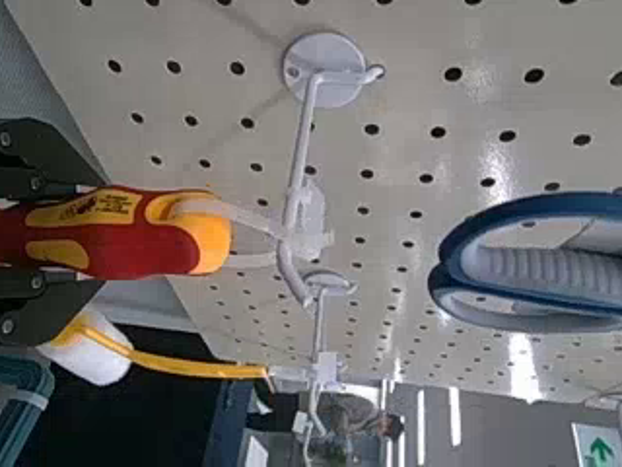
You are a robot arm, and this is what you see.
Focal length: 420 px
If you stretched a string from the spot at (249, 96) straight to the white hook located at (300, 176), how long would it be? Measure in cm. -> 6.9
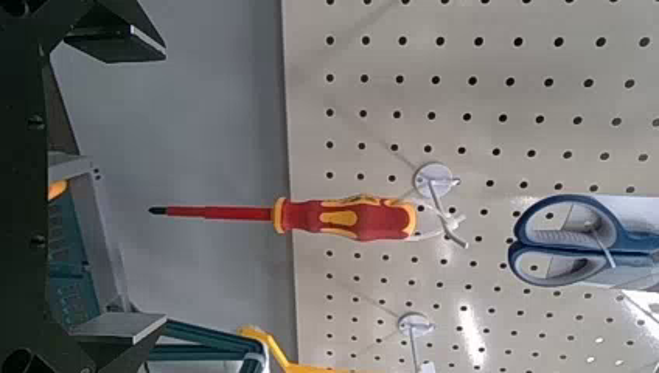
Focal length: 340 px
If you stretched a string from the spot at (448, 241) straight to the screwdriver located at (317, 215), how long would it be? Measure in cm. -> 15.8
